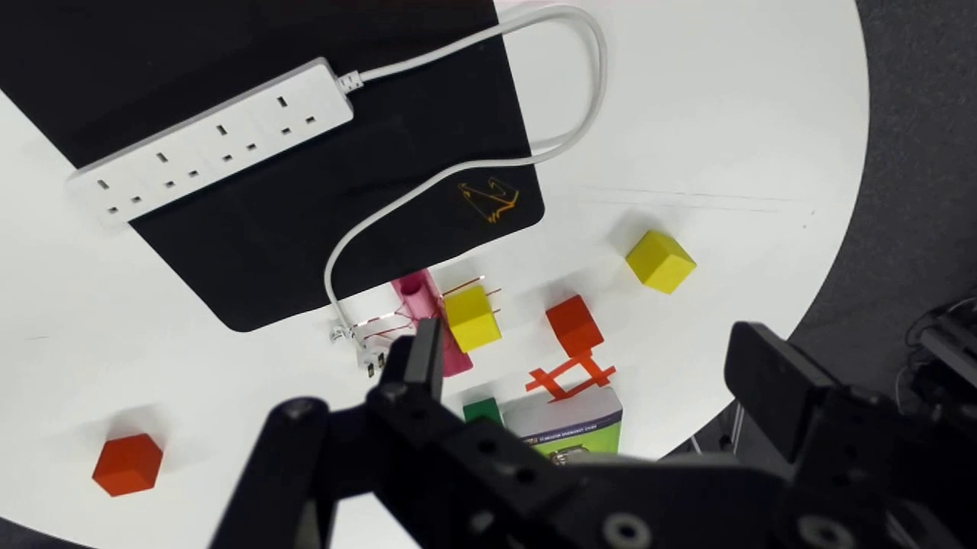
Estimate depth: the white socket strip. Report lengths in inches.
16.5 in.
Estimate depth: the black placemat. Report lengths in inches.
20.8 in.
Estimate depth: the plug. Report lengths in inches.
25.4 in.
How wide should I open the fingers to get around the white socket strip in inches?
1.9 in.
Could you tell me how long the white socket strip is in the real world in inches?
9.2 in.
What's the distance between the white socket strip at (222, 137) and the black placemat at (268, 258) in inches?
5.7 in.
